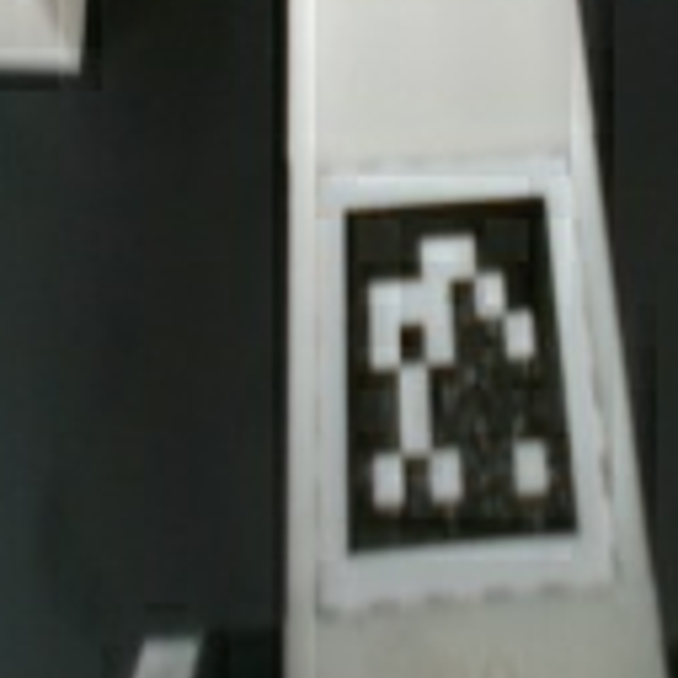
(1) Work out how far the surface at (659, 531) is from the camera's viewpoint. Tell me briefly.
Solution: Approximately 192 millimeters.
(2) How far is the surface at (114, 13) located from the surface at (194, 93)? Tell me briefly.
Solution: Approximately 24 millimeters.
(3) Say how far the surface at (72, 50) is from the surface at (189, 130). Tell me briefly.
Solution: It's about 29 millimeters.
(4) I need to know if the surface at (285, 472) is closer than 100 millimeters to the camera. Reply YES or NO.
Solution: NO
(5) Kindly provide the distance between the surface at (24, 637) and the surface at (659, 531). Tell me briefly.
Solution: 145 millimeters or so.
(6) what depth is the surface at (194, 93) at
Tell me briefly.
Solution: Estimated at 210 millimeters.
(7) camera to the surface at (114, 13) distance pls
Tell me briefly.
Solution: About 214 millimeters.
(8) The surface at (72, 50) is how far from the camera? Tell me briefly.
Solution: Approximately 207 millimeters.
